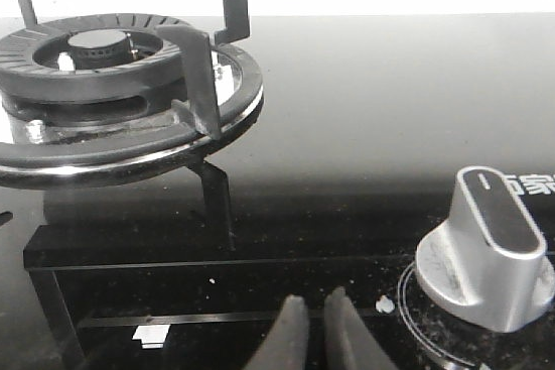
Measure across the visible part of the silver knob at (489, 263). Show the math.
Physical size ≈ 3.8 cm
Opposite edges: (460, 317), (522, 204)
Size in pixels = √((522 - 460)² + (317 - 204)²) = 129 px
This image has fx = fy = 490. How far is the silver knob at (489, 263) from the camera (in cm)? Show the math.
Depth = focal length · physical size / size in pixels = 490 · 3.8 / 129 = 14.4 cm
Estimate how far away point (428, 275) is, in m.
0.153
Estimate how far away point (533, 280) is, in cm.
13.2
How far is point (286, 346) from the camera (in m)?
0.083
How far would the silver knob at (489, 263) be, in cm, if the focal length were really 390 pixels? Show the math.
Depth = focal length · physical size / size in pixels = 390 · 3.8 / 129 = 11.5 cm
